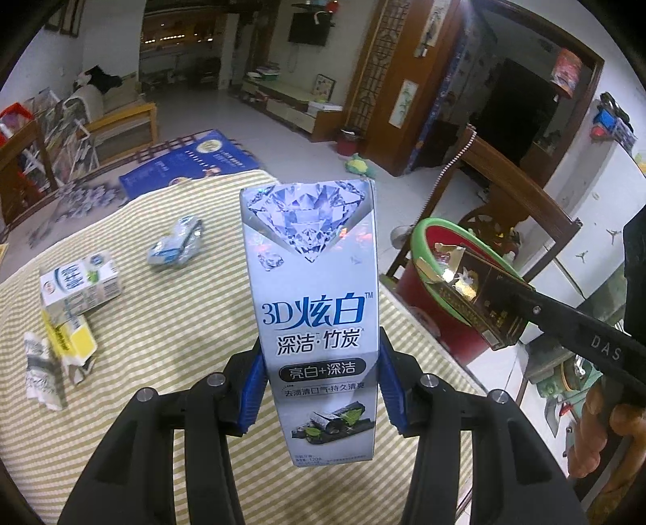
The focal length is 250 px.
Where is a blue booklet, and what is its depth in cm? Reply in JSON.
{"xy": [212, 155], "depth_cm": 43.8}
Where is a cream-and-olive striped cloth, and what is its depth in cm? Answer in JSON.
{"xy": [176, 325], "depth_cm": 23.4}
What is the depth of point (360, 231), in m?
0.087
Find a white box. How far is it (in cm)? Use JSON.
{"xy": [310, 250], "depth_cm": 8.5}
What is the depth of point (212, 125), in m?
2.229
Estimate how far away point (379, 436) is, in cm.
20.9
